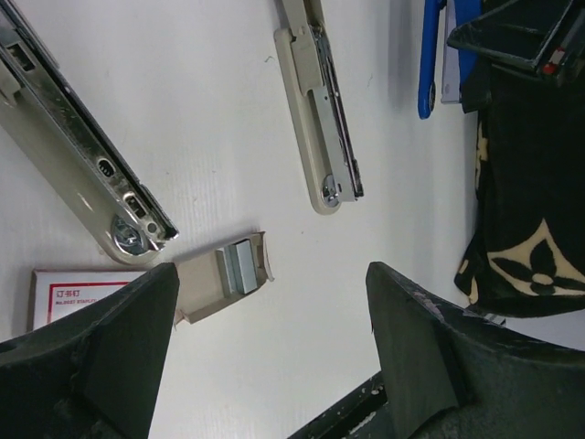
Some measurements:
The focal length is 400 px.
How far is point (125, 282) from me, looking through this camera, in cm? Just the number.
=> 20.8
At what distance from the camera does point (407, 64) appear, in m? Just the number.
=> 0.438
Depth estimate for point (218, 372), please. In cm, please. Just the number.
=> 27.2
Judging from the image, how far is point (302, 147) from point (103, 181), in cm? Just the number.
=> 17.1
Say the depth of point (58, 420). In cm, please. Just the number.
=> 6.5
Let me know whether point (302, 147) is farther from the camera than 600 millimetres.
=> No
